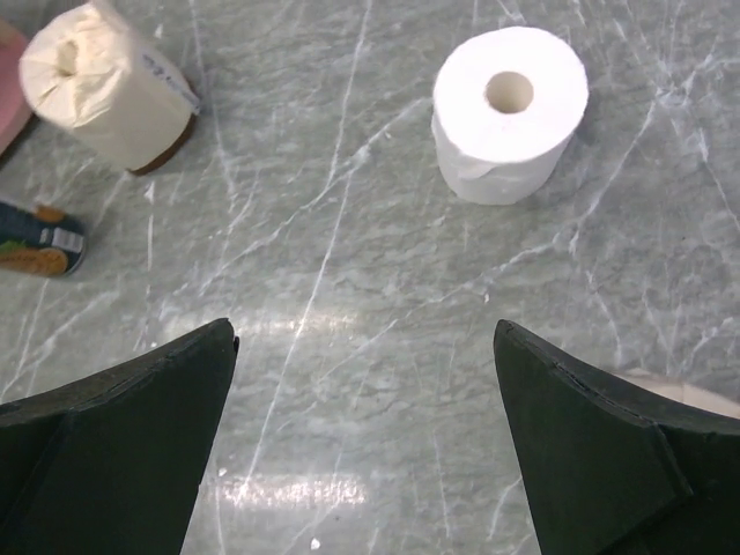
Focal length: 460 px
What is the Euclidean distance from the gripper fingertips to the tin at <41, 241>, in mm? About 428 mm from the tin at <41, 241>.
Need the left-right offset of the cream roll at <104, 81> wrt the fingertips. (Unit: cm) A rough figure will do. For the cream roll at <104, 81>: 23 cm left.
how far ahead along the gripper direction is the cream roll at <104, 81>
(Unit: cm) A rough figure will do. 28 cm in the pointing direction.
